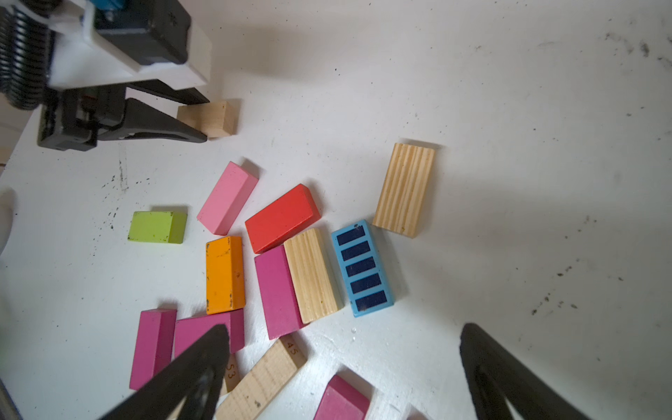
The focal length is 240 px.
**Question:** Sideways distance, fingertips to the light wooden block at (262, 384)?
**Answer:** Left: 5.7 centimetres.

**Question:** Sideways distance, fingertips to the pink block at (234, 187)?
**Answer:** Left: 9.8 centimetres.

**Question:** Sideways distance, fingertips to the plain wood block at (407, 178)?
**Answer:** Right: 4.8 centimetres.

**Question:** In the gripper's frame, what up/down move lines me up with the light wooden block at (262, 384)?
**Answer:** Down: 9.7 centimetres.

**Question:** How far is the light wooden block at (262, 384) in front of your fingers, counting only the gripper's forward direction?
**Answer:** 3.7 centimetres.

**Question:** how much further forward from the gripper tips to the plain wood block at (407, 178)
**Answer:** 9.9 centimetres.

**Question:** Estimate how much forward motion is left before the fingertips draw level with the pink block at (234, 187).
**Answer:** 13.8 centimetres.

